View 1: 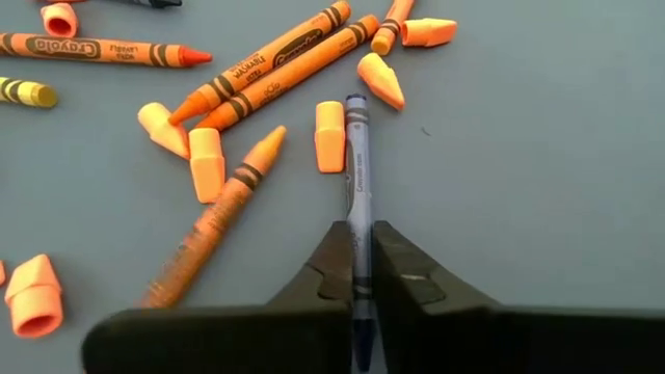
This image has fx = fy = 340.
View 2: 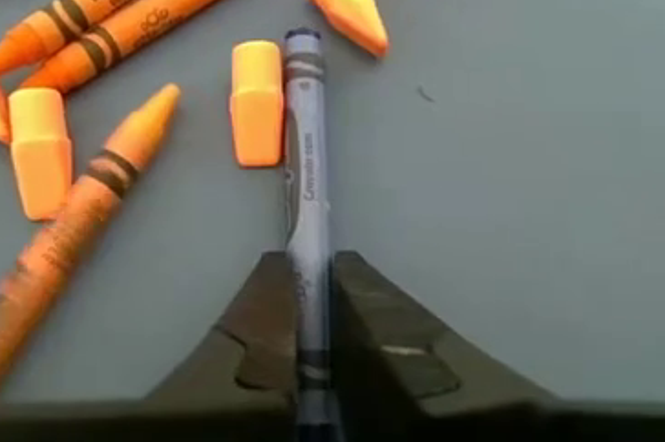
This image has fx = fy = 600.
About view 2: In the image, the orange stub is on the left.
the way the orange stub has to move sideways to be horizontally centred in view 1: right.
